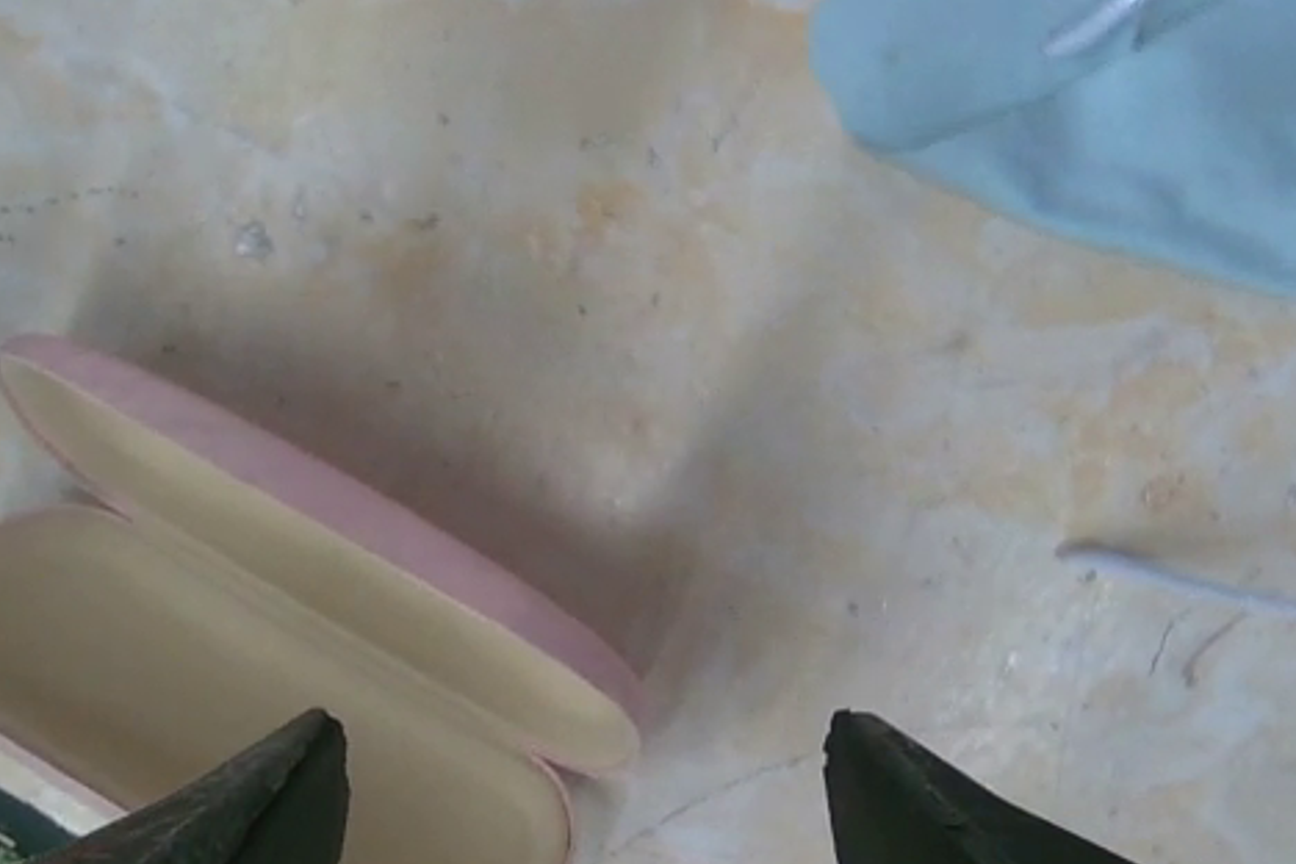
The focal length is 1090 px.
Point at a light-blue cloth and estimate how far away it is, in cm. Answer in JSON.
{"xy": [1289, 131], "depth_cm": 20.9}
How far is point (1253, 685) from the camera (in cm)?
23.0
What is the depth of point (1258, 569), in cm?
22.6
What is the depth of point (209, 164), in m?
0.25
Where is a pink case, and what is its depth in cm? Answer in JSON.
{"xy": [126, 641], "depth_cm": 25.8}
